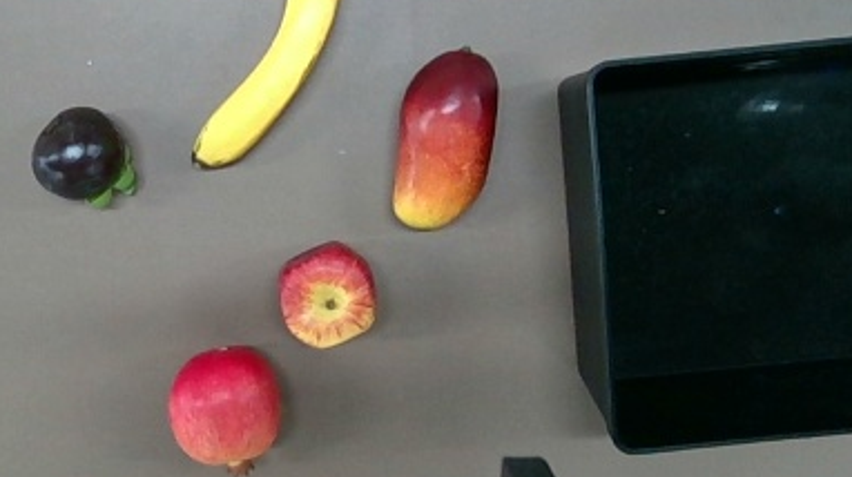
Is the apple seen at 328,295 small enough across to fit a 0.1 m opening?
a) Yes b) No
a
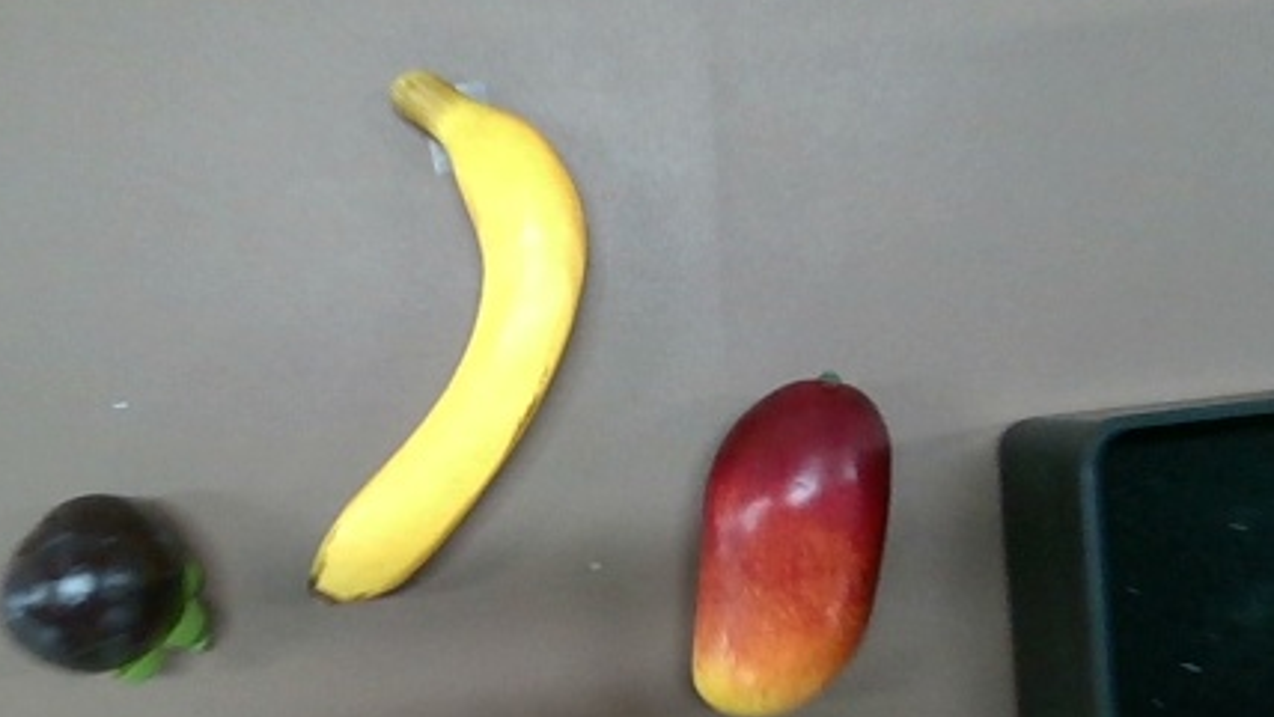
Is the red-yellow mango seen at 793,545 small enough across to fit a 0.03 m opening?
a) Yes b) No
b
